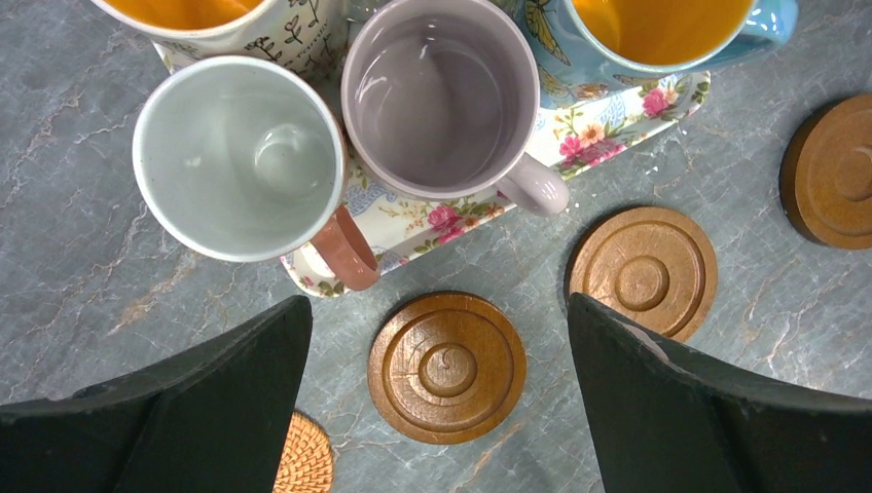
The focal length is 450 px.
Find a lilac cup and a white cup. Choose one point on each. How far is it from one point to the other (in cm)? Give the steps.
Lilac cup: at (440, 98), depth ≈ 27.3 cm
White cup: at (239, 154), depth ≈ 25.0 cm
Offset in the image plane ≈ 12.0 cm
Depth offset = 27.3 - 25.0 = 2.3 cm
Straight-line distance = √(offset in the image plane² + depth offset²) = √(12.0² + 2.3²) = 12.2 cm
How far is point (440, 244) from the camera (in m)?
0.282
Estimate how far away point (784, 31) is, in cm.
19.5
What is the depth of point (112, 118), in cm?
26.4
